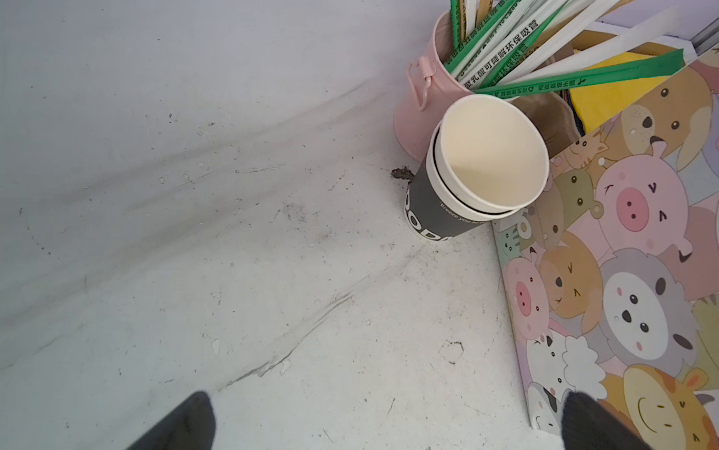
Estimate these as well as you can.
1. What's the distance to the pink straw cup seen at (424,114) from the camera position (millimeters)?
Around 318mm.
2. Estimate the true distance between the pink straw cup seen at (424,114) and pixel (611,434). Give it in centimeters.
Around 28.3cm.
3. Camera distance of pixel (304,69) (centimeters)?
Around 38.6cm.
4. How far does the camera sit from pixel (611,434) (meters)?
Around 0.072m.
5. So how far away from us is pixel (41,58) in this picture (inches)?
Around 13.2in.
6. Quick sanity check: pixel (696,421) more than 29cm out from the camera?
No.
